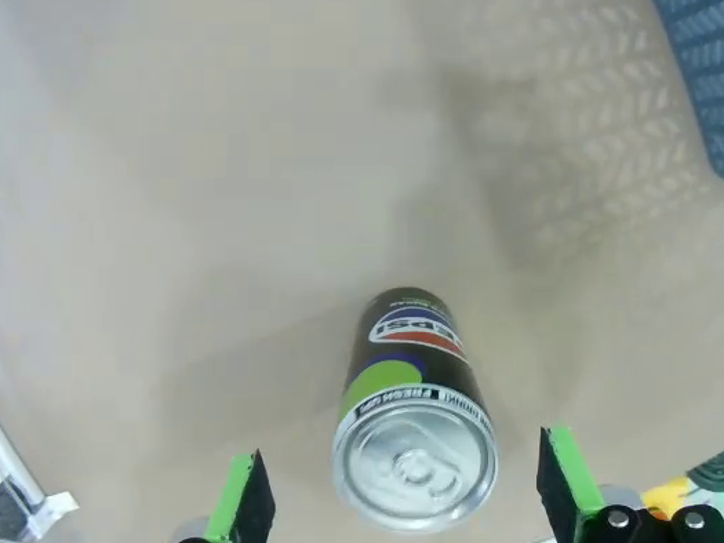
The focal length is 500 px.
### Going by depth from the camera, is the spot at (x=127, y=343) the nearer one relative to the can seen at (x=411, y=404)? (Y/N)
N

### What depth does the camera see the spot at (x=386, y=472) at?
14.3 centimetres

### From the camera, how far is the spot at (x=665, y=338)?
27.2 centimetres

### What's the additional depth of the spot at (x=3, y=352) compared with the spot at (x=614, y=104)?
6.2 centimetres

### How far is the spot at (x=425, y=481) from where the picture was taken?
14.2 centimetres

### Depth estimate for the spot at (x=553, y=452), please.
12.6 centimetres

